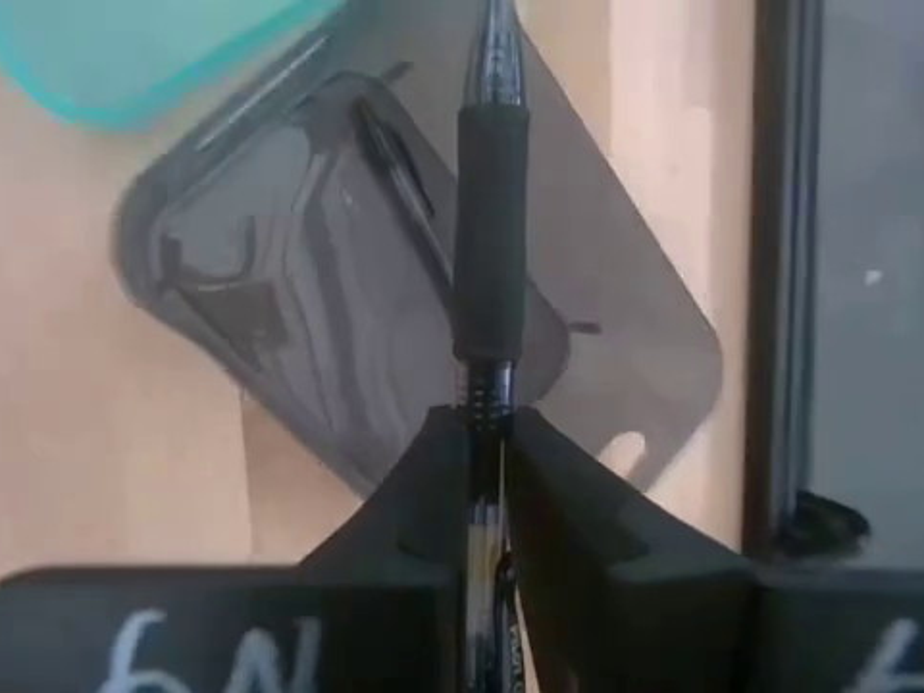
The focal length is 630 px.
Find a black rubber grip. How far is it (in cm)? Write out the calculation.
Position in the image: (493, 126)
Opposite edges: (487, 359), (493, 107)
Size in pixels = √((493 - 487)² + (359 - 107)²) = 252 px
Real size ≈ 3.8 cm
Depth = focal length · real size / size in pixels = 630 · 3.8 / 252 = 9.5 cm
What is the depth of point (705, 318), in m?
0.358
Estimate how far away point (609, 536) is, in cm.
6.5
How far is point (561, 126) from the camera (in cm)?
30.2
